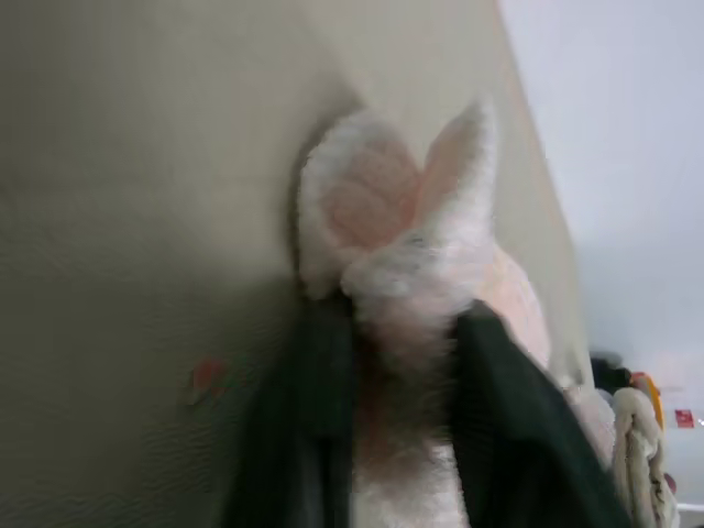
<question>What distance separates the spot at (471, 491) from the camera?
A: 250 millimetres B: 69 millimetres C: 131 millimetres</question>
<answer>B</answer>
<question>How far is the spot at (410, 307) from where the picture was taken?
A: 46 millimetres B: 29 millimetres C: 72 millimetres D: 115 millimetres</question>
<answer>C</answer>
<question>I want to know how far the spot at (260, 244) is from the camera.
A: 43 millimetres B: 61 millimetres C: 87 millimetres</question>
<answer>C</answer>
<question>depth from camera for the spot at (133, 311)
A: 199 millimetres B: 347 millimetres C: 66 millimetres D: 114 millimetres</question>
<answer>C</answer>
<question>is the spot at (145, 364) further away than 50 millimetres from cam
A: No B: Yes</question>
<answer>B</answer>
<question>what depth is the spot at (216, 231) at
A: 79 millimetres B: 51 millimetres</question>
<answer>A</answer>
